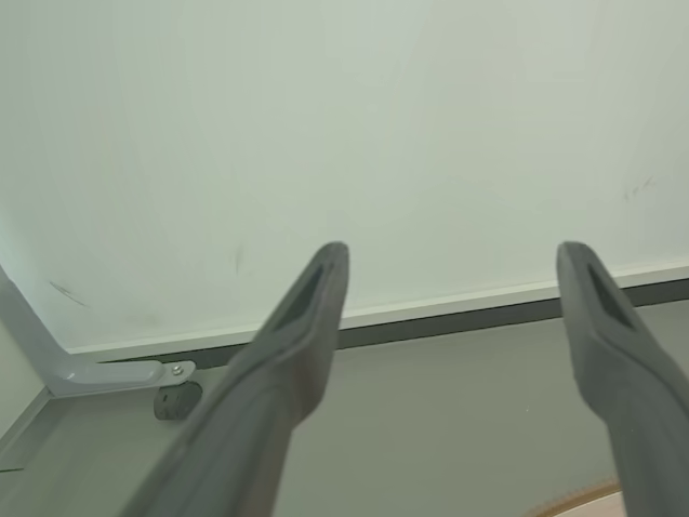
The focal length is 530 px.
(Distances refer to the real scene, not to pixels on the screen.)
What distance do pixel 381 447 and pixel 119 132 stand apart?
0.517 metres

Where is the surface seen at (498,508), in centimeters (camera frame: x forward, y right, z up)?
(57.3, 17.3, -28.4)

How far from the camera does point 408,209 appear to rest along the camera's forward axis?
0.716m

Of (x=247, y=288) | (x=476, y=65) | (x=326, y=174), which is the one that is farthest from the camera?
(x=247, y=288)

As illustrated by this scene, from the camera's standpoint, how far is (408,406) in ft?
2.389

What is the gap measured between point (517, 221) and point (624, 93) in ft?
0.716

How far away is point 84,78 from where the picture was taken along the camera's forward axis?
2.217 feet

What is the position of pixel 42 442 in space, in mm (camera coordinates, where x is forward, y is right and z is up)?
(827, -421, -261)

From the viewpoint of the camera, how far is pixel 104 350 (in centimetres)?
87.2

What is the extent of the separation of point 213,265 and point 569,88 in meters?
0.543

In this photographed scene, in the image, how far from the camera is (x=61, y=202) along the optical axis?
76.6 centimetres

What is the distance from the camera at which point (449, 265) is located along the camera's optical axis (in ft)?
2.474

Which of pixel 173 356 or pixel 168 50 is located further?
pixel 173 356

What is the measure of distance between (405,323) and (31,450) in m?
0.550

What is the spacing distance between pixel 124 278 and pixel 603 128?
699mm

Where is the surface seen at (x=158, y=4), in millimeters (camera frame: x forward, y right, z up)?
(622, -206, 287)

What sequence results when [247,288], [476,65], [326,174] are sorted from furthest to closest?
[247,288]
[326,174]
[476,65]

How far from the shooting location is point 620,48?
1.883 ft

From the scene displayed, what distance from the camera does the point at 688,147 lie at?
0.622 meters

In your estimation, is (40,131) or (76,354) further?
(76,354)

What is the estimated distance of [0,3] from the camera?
25.25 inches

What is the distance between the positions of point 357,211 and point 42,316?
503mm
